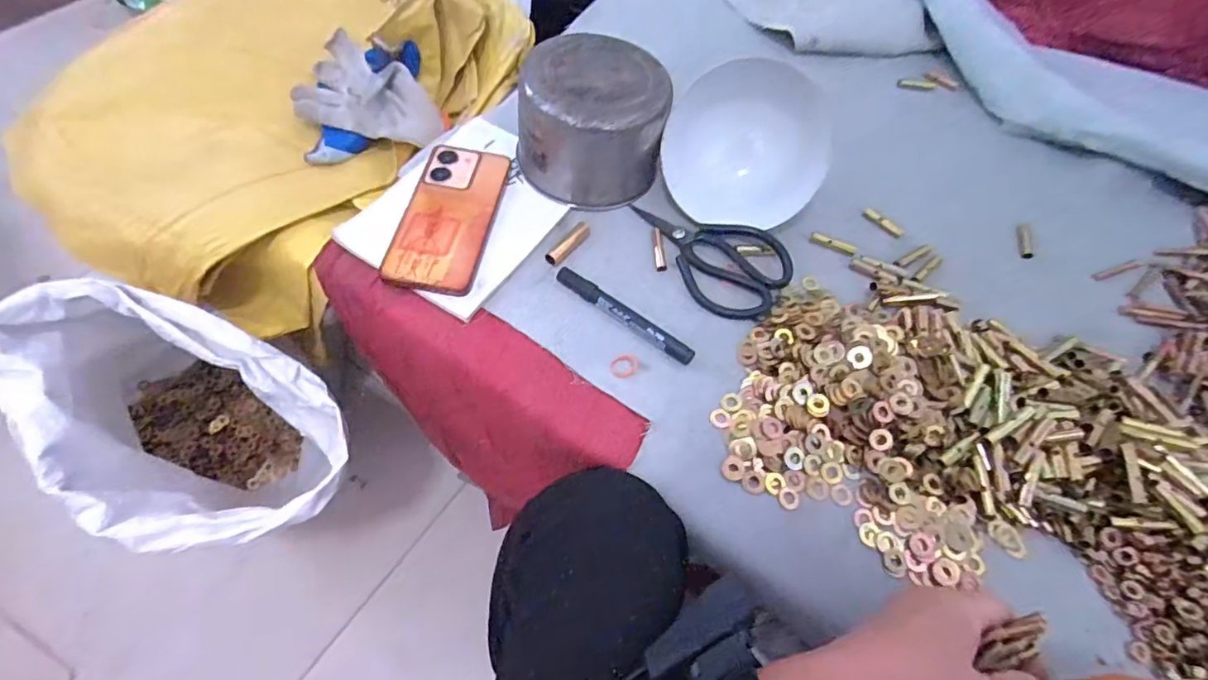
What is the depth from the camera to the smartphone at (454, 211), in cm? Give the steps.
Opposite edges: (473, 149), (424, 291)
True span across the view ≈ 13.8 cm
Span in the image = √((473 - 424)² + (291 - 149)²) = 150 px
Focal length ≈ 560 px
Depth = focal length · true span / span in the image = 560 · 13.8 / 150 = 51.5 cm
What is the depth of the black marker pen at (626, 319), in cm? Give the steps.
Opposite edges: (558, 270), (692, 360)
True span across the view ≈ 14.0 cm
Span in the image = √((692 - 558)² + (360 - 270)²) = 161 px
Depth = focal length · true span / span in the image = 560 · 14.0 / 161 = 48.7 cm
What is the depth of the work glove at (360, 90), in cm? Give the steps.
Opposite edges: (294, 112), (442, 113)
True span across the view ≈ 18.2 cm
Span in the image = √((442 - 294)² + (113 - 112)²) = 148 px
Depth = focal length · true span / span in the image = 560 · 18.2 / 148 = 68.9 cm
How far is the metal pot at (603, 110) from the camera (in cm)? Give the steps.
Opposite edges: (592, 32), (592, 210)
True span across the view ≈ 16.8 cm
Span in the image = 210 - 32 = 178 px
Depth = focal length · true span / span in the image = 560 · 16.8 / 178 = 52.9 cm
